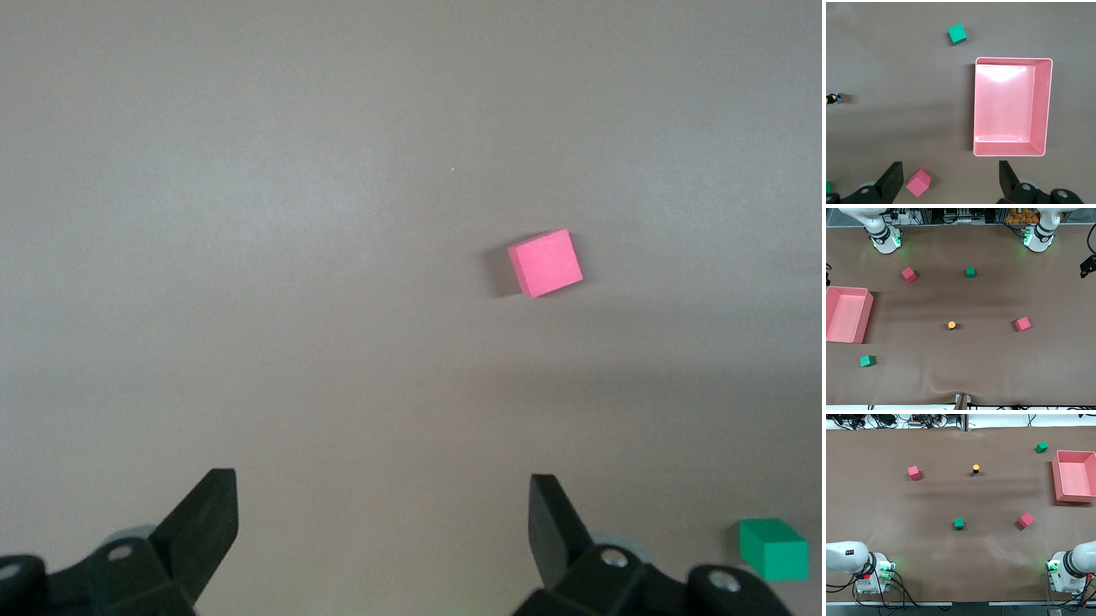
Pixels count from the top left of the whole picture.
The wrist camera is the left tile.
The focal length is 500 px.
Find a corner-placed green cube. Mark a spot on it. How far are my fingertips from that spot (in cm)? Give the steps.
Where the fingertips would meet: pixel (383, 501), depth ≈ 16.4 cm
Corner-placed green cube: pixel (774, 548), depth ≈ 58.5 cm
Forward = object depth - fingertip depth = 58.5 - 16.4 = 42.1 cm
Right of the fingertips ≈ 43.5 cm
Down from the fingertips ≈ 21.6 cm
Total distance = √(forward² + right² + down²) = √(42.1² + 43.5² + 21.6²) = 64.3 cm
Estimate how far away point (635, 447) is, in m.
0.63
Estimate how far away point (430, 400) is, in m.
0.63
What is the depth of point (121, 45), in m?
0.59
